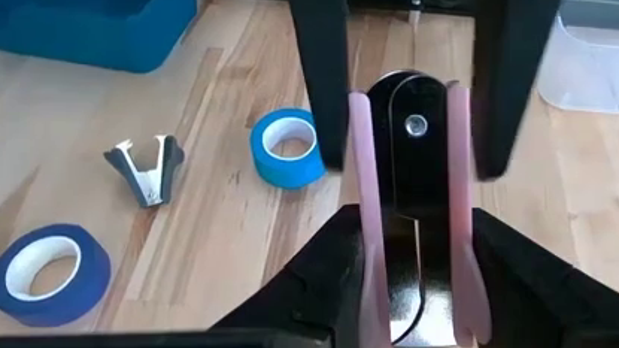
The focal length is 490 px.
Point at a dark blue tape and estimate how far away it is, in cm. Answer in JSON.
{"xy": [51, 312], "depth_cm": 29.3}
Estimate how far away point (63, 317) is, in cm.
30.1
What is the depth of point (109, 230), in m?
0.35
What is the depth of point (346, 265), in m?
0.08
